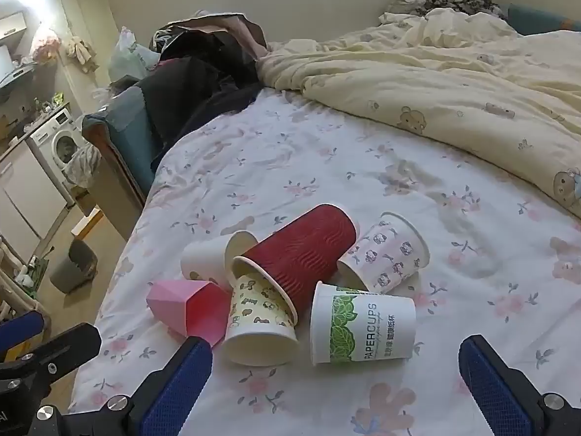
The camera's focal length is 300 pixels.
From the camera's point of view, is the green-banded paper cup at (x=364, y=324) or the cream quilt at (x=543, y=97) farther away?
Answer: the cream quilt
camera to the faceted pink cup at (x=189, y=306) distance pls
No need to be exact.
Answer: around 259 mm
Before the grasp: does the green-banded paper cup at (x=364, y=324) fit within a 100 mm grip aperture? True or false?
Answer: true
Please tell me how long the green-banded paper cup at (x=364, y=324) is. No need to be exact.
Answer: around 83 mm
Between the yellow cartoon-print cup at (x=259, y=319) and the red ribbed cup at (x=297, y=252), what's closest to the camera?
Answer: the yellow cartoon-print cup
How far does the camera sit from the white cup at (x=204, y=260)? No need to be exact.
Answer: around 306 mm
